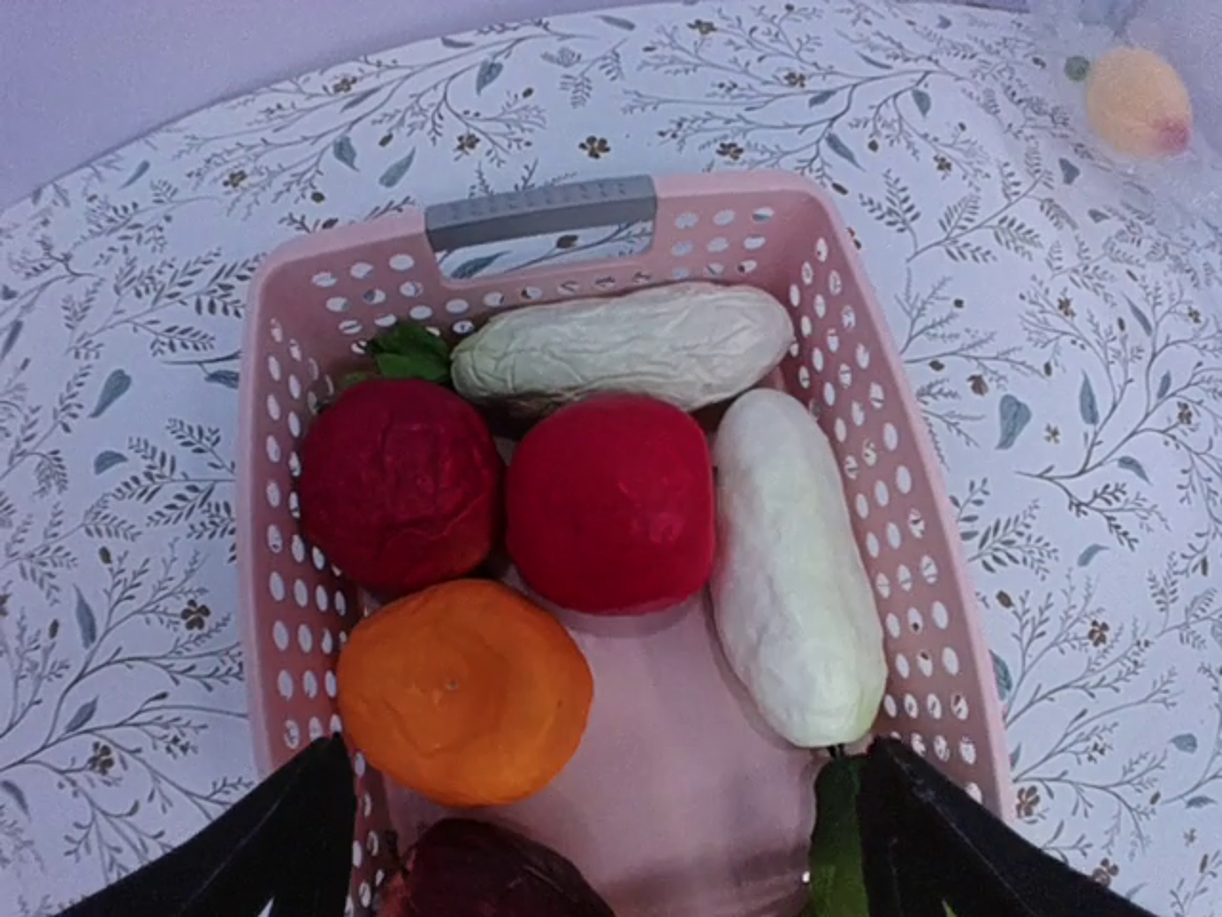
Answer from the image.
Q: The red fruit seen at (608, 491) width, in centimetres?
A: 6.3 centimetres
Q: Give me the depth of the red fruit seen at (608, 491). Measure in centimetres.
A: 18.8 centimetres
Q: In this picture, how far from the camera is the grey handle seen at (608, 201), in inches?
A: 8.2 inches
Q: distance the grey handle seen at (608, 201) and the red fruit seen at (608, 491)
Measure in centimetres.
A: 9.8 centimetres
